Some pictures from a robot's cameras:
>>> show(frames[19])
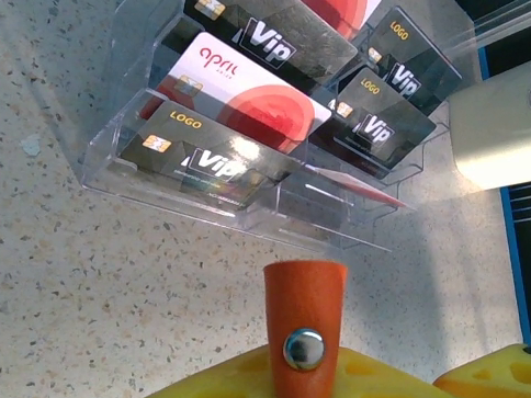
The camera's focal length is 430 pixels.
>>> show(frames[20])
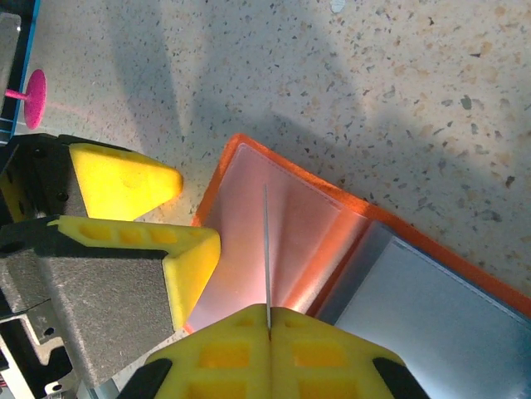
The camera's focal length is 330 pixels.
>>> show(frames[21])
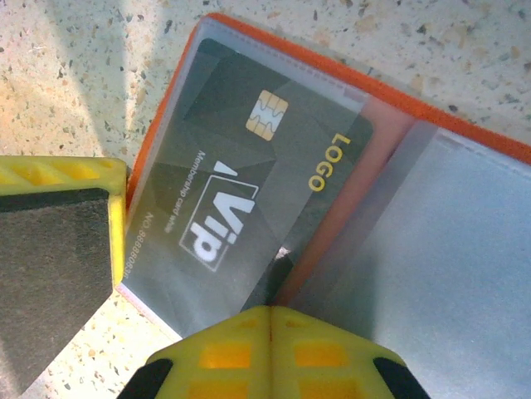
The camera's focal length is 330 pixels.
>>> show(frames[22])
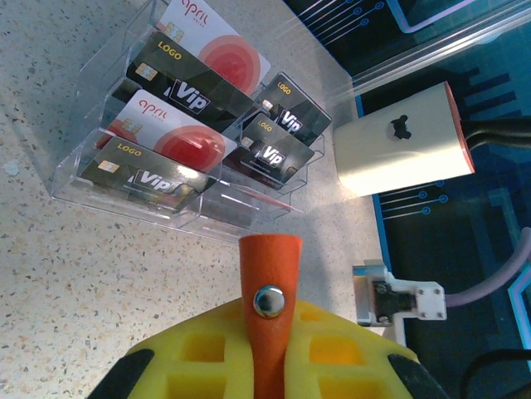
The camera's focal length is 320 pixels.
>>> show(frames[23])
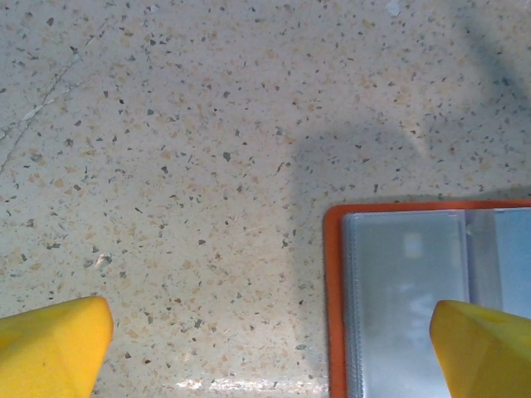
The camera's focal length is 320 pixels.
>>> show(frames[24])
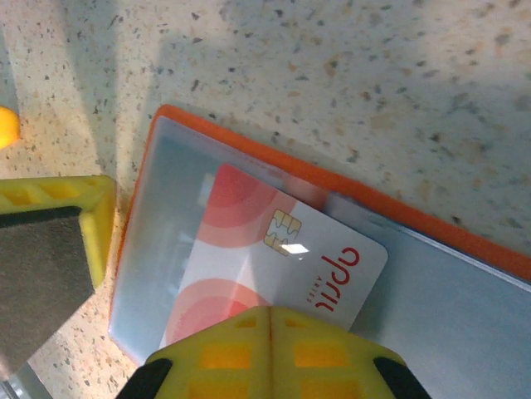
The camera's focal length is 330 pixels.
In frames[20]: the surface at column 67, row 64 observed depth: 34.4 cm
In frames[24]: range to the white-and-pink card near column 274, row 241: 9.7 cm
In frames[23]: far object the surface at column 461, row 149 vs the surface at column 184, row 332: The surface at column 461, row 149
